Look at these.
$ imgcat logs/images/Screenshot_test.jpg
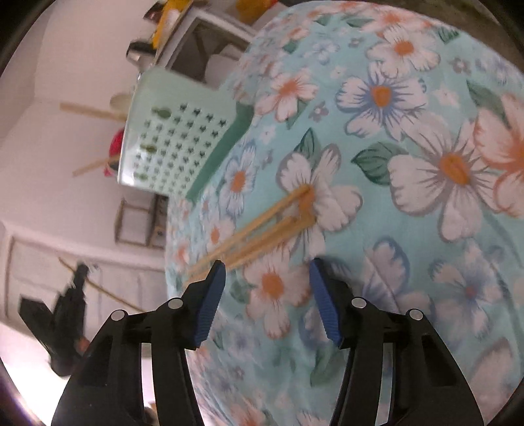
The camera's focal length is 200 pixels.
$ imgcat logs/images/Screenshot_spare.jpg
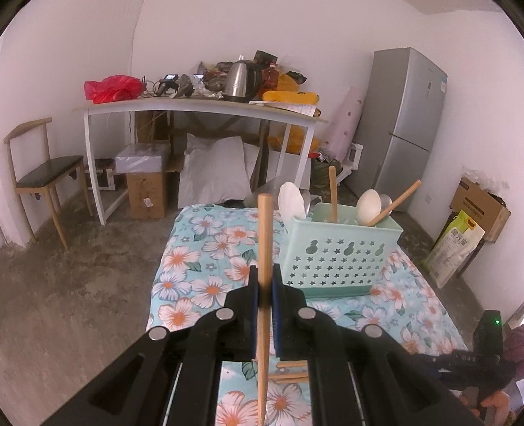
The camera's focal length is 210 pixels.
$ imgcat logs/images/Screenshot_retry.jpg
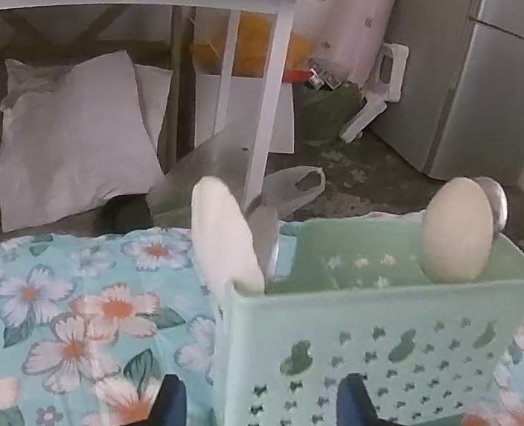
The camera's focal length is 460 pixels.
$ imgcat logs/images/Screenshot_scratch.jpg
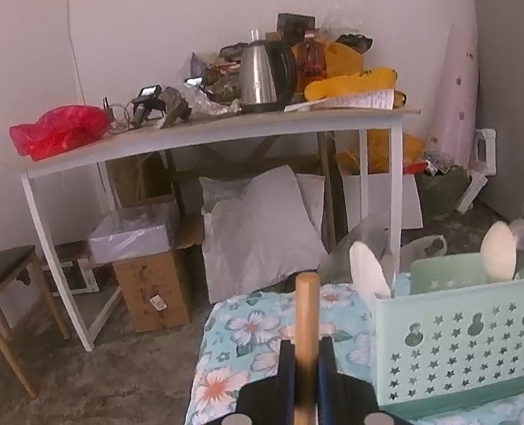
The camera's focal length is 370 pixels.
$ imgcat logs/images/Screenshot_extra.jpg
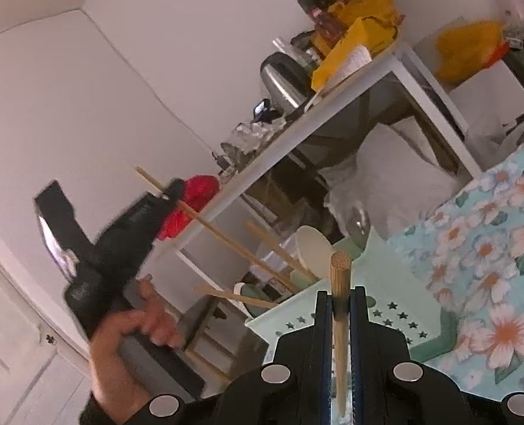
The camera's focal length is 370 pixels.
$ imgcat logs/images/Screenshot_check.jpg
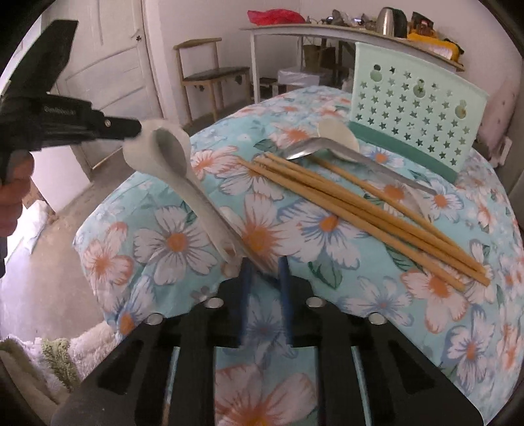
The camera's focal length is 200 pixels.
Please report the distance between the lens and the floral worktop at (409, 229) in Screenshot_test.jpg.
The floral worktop at (409, 229) in Screenshot_test.jpg sits about 7.5 cm away.
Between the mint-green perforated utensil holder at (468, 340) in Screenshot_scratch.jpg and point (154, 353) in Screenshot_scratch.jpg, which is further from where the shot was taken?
Point (154, 353) in Screenshot_scratch.jpg is more distant.
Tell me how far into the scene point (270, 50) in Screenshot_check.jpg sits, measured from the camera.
Its depth is about 148.7 cm.
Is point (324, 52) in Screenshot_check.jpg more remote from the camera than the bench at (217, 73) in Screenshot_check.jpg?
Yes.
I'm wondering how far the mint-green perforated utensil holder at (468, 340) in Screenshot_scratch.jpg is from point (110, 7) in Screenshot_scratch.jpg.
Estimated: 244.5 cm.
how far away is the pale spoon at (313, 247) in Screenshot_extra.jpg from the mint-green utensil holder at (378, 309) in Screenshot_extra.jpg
Estimated: 8.5 cm.
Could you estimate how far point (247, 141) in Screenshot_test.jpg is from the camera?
Approximately 18.7 cm.
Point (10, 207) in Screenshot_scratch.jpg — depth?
Roughly 146.4 cm.
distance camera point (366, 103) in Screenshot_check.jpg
It's 20.3 cm away.
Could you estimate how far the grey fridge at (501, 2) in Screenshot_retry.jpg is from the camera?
Somewhere near 147.1 cm.
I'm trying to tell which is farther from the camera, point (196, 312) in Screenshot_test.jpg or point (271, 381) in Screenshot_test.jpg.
That's point (271, 381) in Screenshot_test.jpg.
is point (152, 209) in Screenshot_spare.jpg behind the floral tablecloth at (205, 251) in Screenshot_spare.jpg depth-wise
Yes.
